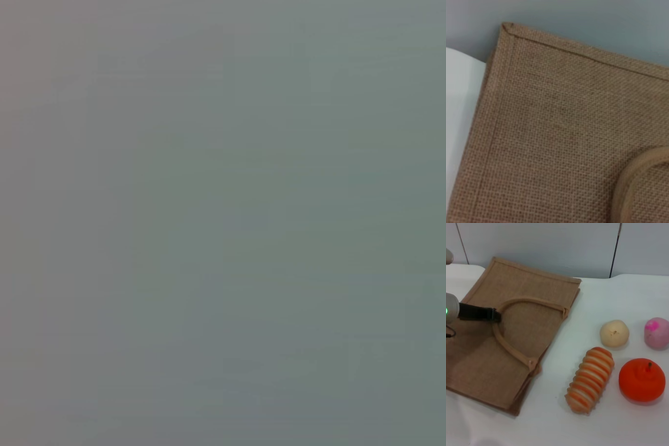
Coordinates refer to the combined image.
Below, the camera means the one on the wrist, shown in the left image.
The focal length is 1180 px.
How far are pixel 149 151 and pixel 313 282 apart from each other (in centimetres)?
6.7

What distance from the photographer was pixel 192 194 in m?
0.377

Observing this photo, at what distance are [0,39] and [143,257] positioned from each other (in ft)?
0.277

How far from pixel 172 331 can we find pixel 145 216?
3.7 cm

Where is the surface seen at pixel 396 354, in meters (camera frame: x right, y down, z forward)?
(0.053, 0.041, 0.364)

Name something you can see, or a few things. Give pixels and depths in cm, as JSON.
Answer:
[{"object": "plain grey wall", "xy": [349, 243], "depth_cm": 37.1}]

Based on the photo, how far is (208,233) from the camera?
37.4 cm

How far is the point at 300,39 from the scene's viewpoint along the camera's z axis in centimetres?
38.5

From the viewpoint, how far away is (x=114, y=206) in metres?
0.378

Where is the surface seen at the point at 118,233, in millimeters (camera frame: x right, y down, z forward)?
(-32, 3, 376)

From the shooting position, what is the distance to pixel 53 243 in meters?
0.377

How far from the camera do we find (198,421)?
1.189ft

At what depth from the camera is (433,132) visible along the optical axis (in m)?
0.378

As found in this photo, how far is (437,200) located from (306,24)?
2.82 inches

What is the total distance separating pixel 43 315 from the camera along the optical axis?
0.373 m
